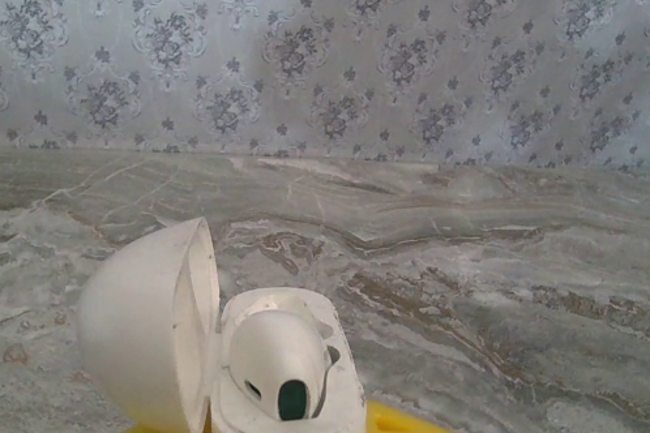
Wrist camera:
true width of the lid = 1.8 cm
